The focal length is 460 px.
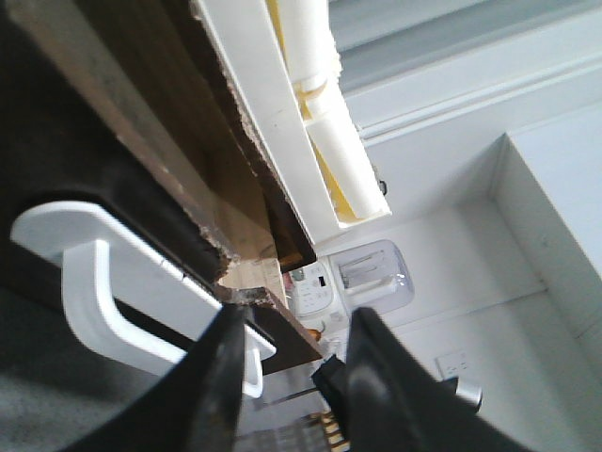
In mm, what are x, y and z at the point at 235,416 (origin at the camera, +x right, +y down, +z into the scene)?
(-13, 41, 92)

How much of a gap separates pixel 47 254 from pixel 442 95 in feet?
3.292

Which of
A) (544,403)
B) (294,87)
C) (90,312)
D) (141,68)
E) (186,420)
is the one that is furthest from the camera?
(544,403)

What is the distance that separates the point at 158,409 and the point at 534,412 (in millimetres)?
1342

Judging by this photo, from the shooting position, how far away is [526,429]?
1.157 meters

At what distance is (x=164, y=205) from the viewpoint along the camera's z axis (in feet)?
0.504

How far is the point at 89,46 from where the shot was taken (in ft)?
0.936

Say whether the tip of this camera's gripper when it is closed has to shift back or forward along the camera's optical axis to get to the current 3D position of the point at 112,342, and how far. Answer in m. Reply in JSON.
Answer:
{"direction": "forward", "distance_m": 0.034}

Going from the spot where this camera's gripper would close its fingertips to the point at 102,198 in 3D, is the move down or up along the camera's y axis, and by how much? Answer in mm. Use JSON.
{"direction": "up", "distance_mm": 36}

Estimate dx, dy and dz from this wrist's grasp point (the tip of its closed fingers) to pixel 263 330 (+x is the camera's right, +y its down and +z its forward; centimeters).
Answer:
(-2.2, 4.2, 16.4)

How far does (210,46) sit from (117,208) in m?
0.097

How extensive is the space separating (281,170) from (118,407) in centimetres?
26.7

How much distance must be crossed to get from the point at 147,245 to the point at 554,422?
1.297 metres

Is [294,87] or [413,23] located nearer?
[294,87]

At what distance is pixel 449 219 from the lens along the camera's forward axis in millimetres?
1426

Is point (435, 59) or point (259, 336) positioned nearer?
point (259, 336)

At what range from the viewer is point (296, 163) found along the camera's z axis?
0.304 metres

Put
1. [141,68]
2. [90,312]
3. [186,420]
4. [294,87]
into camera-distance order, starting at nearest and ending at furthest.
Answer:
1. [186,420]
2. [90,312]
3. [294,87]
4. [141,68]

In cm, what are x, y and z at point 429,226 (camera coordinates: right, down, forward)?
(39.5, 5.9, 143.6)

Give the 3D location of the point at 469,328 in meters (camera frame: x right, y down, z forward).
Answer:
(0.464, 0.333, 1.288)

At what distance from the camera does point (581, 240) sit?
40.30 inches

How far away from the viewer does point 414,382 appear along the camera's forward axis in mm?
79

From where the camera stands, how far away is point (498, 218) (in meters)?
1.387

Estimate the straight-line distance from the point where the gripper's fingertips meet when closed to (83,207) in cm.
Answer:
7.7

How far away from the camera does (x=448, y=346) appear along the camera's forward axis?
4.218 ft

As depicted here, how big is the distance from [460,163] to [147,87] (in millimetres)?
1031
